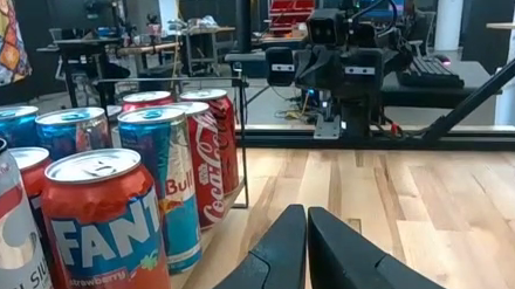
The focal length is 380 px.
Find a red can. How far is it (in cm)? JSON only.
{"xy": [201, 122], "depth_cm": 35.8}
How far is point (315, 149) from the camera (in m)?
0.751
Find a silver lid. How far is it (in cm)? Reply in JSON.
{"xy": [102, 164], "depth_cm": 23.1}
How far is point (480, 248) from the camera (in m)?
0.417
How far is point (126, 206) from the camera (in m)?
0.217
